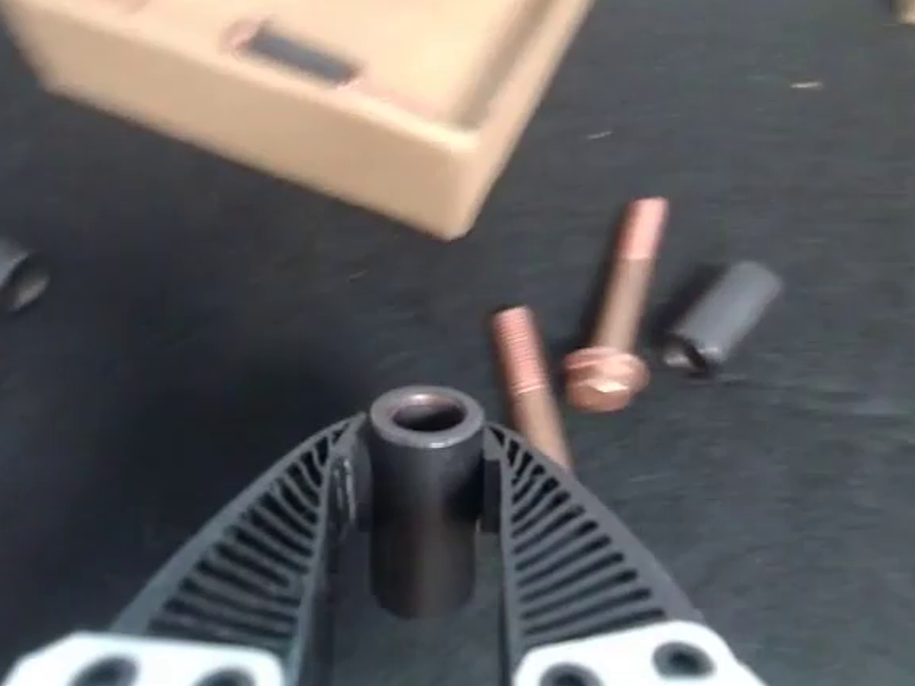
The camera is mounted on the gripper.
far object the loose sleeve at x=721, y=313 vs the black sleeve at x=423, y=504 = The loose sleeve
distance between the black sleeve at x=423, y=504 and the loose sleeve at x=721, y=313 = 5 inches
